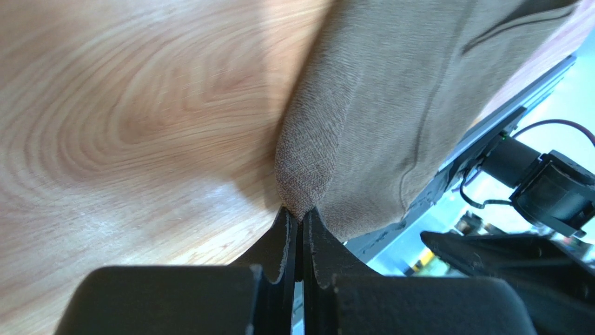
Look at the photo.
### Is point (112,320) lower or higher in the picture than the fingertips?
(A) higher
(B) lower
(B) lower

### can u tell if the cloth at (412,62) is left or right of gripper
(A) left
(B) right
(B) right

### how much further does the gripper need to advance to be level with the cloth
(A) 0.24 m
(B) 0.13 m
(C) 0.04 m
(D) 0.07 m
(D) 0.07 m

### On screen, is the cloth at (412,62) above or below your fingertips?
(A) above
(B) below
(A) above

